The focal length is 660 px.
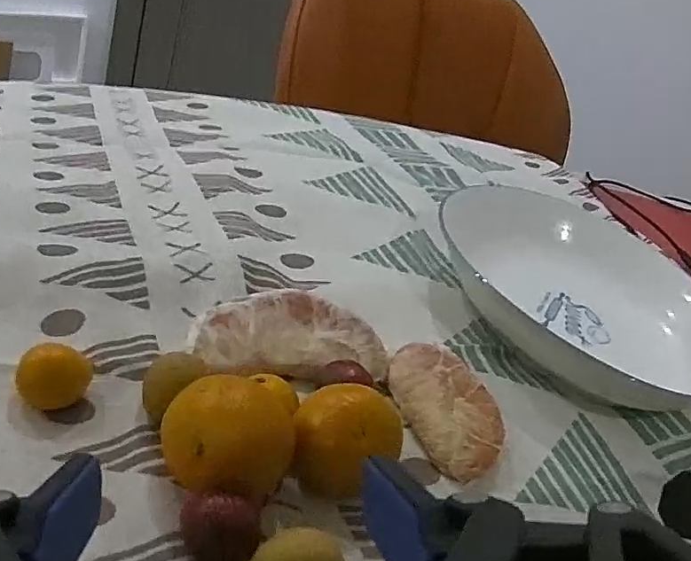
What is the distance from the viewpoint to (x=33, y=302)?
0.252 metres

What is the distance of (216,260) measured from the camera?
31.1 centimetres

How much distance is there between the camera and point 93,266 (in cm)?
28.1

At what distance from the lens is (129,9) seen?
1527mm

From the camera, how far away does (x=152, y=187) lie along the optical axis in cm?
36.7

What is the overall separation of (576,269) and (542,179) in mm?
202

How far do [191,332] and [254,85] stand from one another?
5.275 ft

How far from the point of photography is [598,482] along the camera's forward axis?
0.877 ft

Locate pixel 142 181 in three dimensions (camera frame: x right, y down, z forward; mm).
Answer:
(-117, -59, 370)

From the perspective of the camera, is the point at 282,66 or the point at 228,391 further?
the point at 282,66

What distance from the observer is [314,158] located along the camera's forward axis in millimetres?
475

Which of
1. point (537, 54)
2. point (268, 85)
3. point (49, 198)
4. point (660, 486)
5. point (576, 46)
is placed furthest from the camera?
point (268, 85)

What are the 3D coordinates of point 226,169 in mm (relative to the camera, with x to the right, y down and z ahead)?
(-73, -70, 406)

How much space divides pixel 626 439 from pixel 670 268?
0.171m

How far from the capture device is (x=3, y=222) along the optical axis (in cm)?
29.4

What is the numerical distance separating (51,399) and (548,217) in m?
0.345

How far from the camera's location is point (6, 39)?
1.427 meters

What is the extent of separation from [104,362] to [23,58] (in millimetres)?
1548

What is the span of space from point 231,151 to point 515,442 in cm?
27.5

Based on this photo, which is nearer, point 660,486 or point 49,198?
point 660,486

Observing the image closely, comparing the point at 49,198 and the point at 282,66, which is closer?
the point at 49,198

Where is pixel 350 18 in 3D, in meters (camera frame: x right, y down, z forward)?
(0.015, -0.323, 0.771)

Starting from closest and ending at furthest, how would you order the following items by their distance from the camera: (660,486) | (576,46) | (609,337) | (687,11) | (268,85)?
(660,486) → (609,337) → (687,11) → (576,46) → (268,85)
